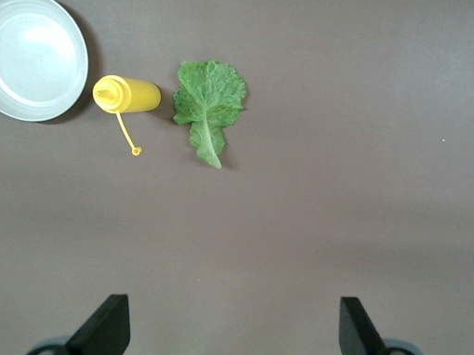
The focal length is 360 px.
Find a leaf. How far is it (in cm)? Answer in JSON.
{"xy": [210, 94], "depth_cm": 57.2}
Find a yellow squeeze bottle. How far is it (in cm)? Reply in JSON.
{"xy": [117, 94], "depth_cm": 44.5}
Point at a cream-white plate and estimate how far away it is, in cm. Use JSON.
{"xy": [24, 52], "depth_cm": 57.8}
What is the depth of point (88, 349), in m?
0.12
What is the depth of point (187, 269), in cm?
65.4
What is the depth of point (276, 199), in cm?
62.3
